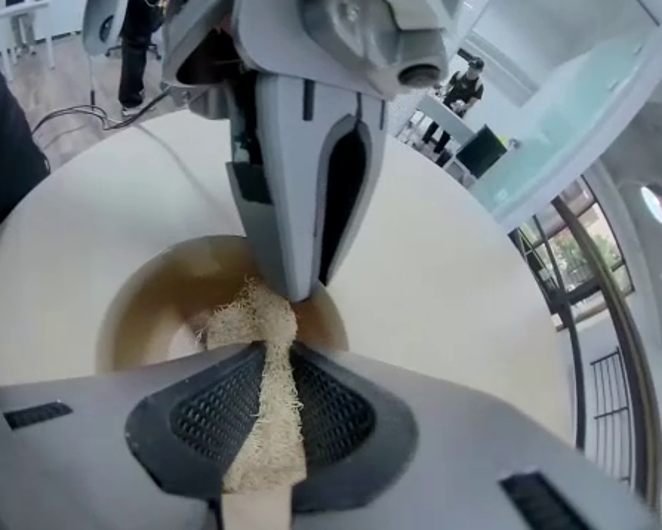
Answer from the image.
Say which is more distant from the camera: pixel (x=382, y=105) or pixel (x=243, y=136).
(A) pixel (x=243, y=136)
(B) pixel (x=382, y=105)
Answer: B
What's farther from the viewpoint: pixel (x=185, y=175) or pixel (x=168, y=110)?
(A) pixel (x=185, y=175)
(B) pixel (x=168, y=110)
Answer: B
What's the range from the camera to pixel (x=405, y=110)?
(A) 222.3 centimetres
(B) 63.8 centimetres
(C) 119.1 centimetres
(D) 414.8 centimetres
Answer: C
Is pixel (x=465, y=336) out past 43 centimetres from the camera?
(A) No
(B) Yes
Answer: A
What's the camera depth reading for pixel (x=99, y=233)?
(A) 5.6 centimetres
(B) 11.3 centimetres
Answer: B
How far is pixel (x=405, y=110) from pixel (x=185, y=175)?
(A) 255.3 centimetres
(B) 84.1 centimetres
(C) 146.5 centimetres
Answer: C
